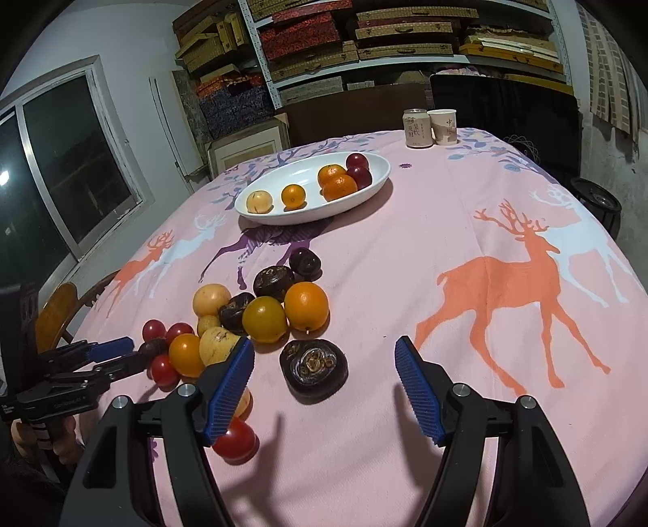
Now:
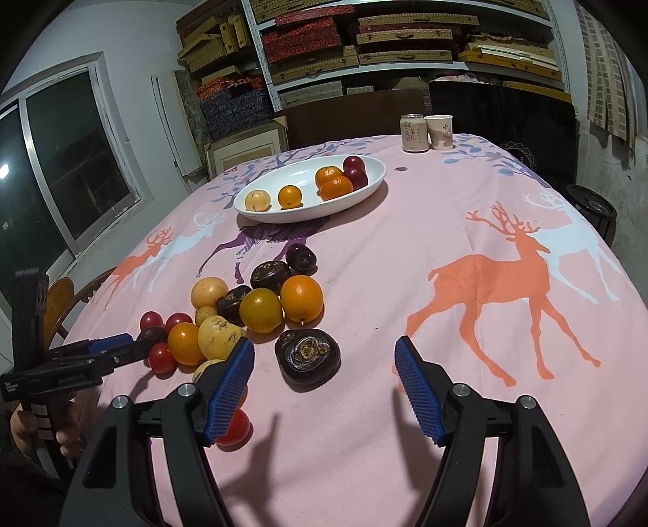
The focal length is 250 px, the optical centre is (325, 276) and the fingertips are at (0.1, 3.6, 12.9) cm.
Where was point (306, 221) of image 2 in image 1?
[309, 222]
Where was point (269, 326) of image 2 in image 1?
[273, 336]
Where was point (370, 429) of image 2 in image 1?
[376, 442]
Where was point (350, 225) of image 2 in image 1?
[354, 226]
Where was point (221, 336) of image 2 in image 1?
[221, 348]
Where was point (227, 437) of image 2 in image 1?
[231, 449]
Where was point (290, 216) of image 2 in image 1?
[293, 218]
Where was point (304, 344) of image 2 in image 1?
[309, 356]
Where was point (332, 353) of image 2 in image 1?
[339, 365]
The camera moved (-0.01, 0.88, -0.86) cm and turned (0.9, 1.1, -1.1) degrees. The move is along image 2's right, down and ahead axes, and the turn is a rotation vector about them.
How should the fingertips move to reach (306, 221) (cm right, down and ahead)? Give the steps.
Match in image 1: (309, 222)
Lens distortion: small
With the camera's turn undone = (309, 222) rotated by (-0.9, -1.1, 1.1) degrees = (305, 226)
Disparity in y = 226 - 221 = 5 px, too small to triangulate
Depth ≈ 34.4 cm
Right of the camera ≈ -2.8 cm
Down from the camera ≈ -7.7 cm
From the fingertips = (right, down, depth) - fingertips = (-2.8, -7.7, 34.4) - (0.1, 3.6, 12.9) = (-2.9, -11.3, 21.5) cm
Between the fingers? no
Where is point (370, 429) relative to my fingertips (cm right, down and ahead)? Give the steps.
Match in image 1: (376, 442)
Lens distortion: too large to triangulate
Depth ≈ 12.8 cm
Right of the camera ≈ 2.7 cm
Down from the camera ≈ 9.2 cm
From the fingertips = (right, down, depth) - fingertips = (2.7, 9.2, 12.8) - (0.1, 3.6, 12.9) = (2.6, 5.6, -0.1) cm
Between the fingers? no
